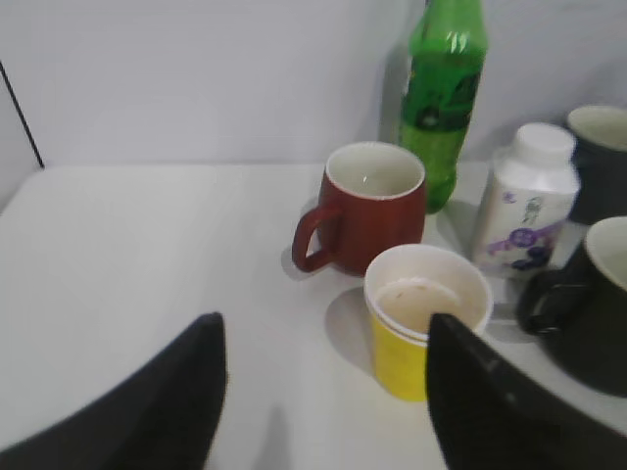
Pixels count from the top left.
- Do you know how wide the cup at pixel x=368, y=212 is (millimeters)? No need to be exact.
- 83 millimeters.
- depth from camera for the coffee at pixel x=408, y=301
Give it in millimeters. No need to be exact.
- 314 millimeters.
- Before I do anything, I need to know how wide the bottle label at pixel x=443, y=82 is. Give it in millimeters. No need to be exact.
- 53 millimeters.
